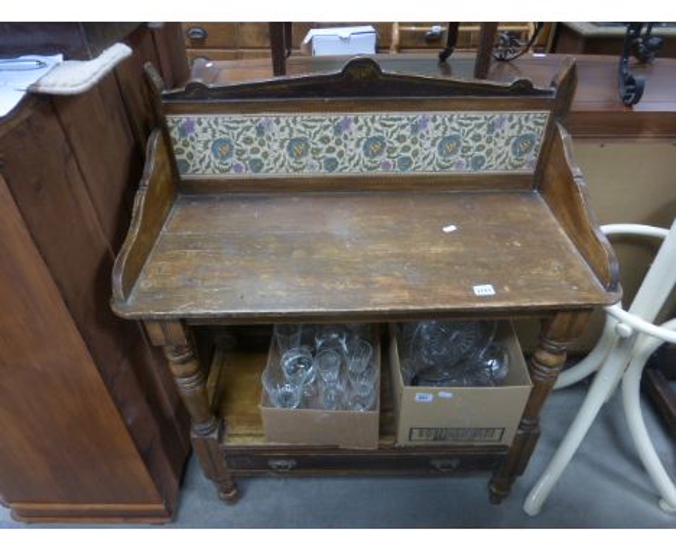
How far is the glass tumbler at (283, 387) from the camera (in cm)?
110.7
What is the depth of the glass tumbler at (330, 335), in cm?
117.2
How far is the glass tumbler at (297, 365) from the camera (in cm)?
113.8
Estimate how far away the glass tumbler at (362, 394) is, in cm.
110.4
